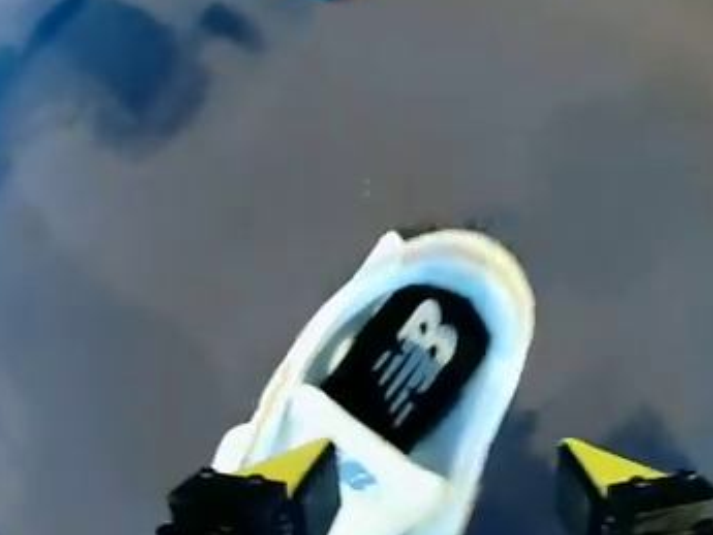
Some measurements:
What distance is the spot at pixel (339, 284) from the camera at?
25.5 centimeters.
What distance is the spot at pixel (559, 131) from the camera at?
25.4 centimeters.
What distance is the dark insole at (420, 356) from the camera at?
20.6 centimeters.
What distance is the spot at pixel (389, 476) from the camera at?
15.1 centimeters.
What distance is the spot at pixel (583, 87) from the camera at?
25.6 centimeters.
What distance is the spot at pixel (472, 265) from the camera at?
14.0 centimeters.
